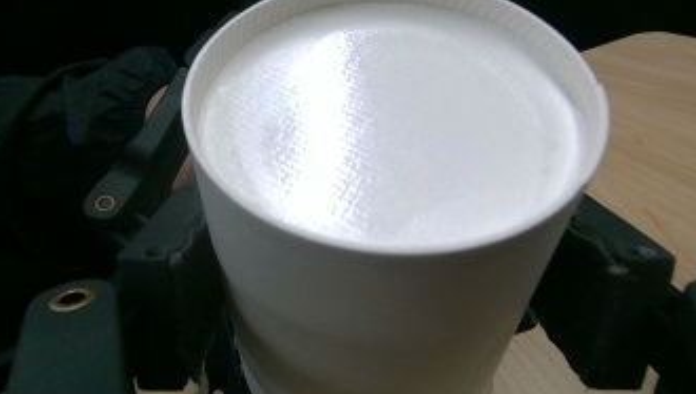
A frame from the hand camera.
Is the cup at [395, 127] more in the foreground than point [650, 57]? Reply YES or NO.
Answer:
YES
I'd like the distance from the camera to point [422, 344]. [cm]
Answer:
6.5 centimeters from the camera.
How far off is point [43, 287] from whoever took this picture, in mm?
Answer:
I'd estimate 348 millimeters.
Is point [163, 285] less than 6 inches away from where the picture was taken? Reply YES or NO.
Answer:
YES
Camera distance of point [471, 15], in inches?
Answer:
I'd estimate 3.2 inches.
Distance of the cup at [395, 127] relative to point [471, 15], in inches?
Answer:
Roughly 1.1 inches in a straight line.
